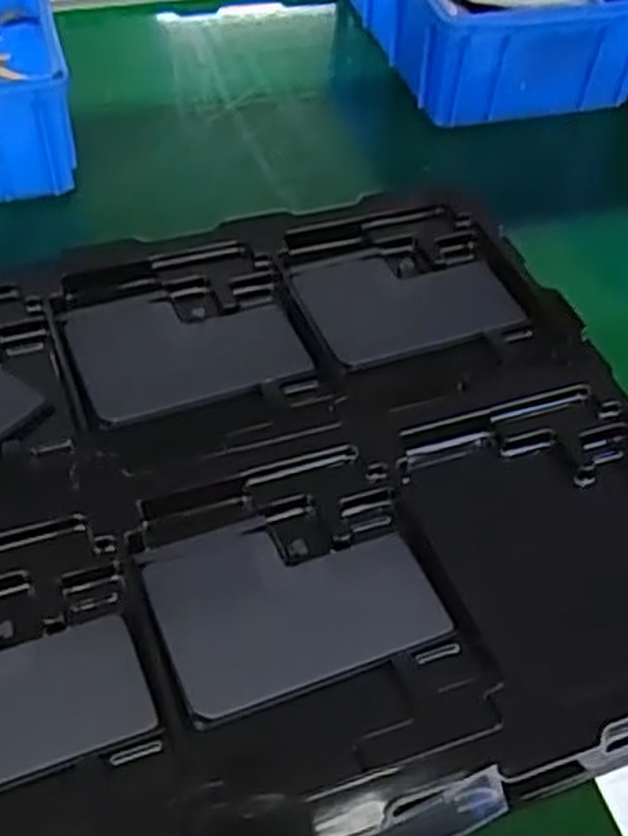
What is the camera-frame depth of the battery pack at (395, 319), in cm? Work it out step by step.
Edge pixels: (314, 324), (499, 279)
Physical size parallel to the image plane ≈ 8.5 cm
Apparent size = √((499 - 314)² + (324 - 279)²) = 190 px
Focal length ≈ 940 px
Depth = focal length · physical size / apparent size = 940 · 8.5 / 190 = 42.1 cm
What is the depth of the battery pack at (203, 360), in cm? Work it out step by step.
Edge pixels: (77, 372), (288, 320)
Physical size parallel to the image plane ≈ 9.1 cm
Apparent size = √((288 - 77)² + (372 - 320)²) = 217 px
Depth = focal length · physical size / apparent size = 940 · 9.1 / 217 = 39.4 cm
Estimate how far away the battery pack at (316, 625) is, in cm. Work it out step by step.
Edge pixels: (165, 645), (413, 554)
Physical size parallel to the image plane ≈ 8.9 cm
Apparent size = √((413 - 165)² + (645 - 554)²) = 264 px
Depth = focal length · physical size / apparent size = 940 · 8.9 / 264 = 31.7 cm
